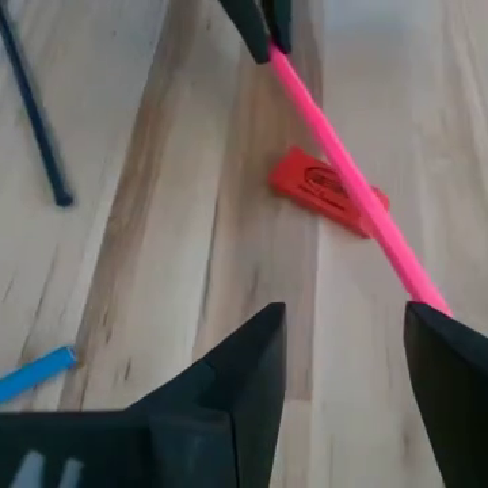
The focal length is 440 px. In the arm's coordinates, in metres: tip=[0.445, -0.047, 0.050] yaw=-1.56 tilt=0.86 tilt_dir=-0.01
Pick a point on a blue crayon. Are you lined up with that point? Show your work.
Blue crayon: pixel (58, 361)
Where the gripper would land if lowered straight down: (335, 368)
Gap right in the picture ≈ -0.097 m
Gap up in the picture ≈ 0.001 m
Picture right, in the arm's axes = (cos(yaw), sin(yaw)) = (cos(-1.56), sin(-1.56)) = (0.011, -1.000)
Picture up, in the arm's axes = (-sin(yaw), cos(yaw)) = (1.000, 0.011)
Move = gap right × picture right + gap up × picture up = -0.097 × (0.011, -1.000) + 0.001 × (1.000, 0.011) = (0.000, 0.097) m
New position = tip + move = (0.445, -0.047) + (0.000, 0.097) = (0.445, 0.050) m
Distance to move = √(0.000² + 0.097²) = 0.097 m
Lined up (within 0.02 m)? 0.097 ≥ 0.02, so no
